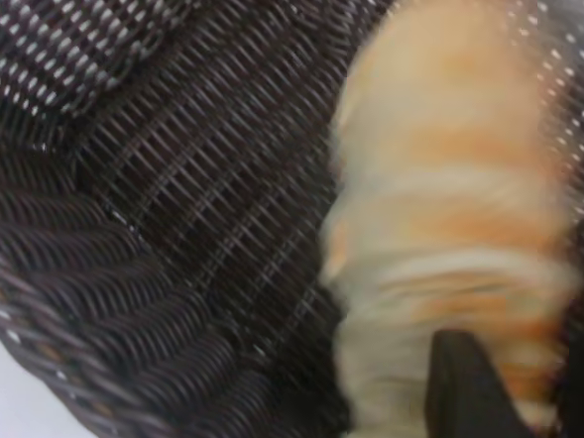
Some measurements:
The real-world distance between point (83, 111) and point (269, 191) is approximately 9.8 centimetres.
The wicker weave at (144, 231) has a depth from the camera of 27.4 centimetres.
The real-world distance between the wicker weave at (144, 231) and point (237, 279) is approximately 4.9 centimetres.
